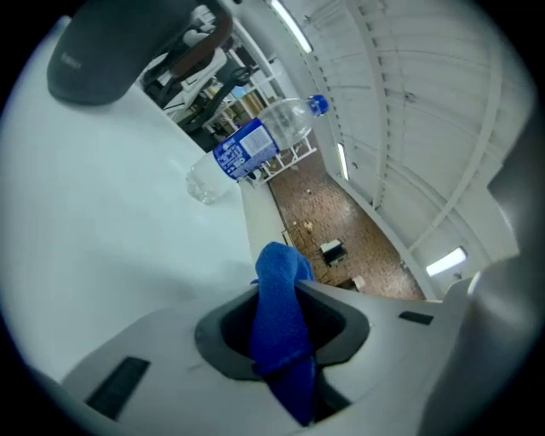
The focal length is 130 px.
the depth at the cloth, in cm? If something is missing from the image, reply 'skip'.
7 cm
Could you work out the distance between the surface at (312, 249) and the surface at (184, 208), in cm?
376 cm
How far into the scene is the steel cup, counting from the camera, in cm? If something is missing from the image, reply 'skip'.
skip
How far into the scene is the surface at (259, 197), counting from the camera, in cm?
358 cm
